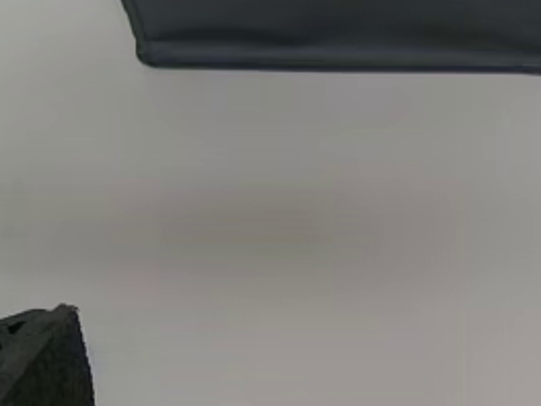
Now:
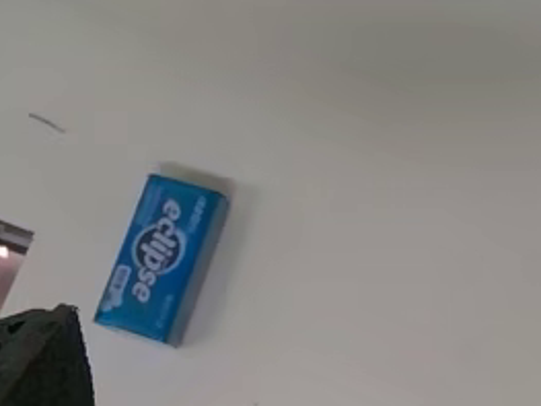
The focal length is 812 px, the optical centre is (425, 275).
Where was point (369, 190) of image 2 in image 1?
[191, 321]
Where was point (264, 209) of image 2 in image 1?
[102, 361]
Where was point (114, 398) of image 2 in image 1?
out of view
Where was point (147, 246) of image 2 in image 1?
out of view
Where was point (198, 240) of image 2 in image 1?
hidden
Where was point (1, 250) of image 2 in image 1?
out of view
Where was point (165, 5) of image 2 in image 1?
out of view
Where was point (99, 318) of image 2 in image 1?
out of view
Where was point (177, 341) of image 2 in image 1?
out of view
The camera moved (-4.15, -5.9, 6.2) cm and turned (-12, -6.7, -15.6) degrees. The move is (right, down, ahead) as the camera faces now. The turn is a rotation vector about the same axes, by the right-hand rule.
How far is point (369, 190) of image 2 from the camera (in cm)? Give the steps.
Same point in image 1: (191, 321)
Lens distortion: small
Corrected for the turn = (191, 321) rotated by (12, 6.7, 15.6) degrees = (306, 101)
Parallax in y = 101 - 190 = -89 px
Pixels from centre = 101 - 275 = -174 px
Depth = (focal length × move down - pixels from centre × move ahead) / parallax = (812 × (-5.9) - (-174) × 6.2) / (-89) = (-4790.8 - (-1078.8)) / (-89) = -3712 / (-89) = 41.7 cm
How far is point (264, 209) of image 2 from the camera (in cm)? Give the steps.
Same point in image 1: (102, 361)
Lens distortion: small
Corrected for the turn = (102, 361) rotated by (12, 6.7, 15.6) degrees = (216, 117)
Parallax in y = 117 - 209 = -92 px
Pixels from centre = 117 - 275 = -158 px
Depth = (focal length × move down - pixels from centre × move ahead) / parallax = (812 × (-5.9) - (-158) × 6.2) / (-92) = (-4790.8 - (-979.6)) / (-92) = -3811.2 / (-92) = 41.4 cm
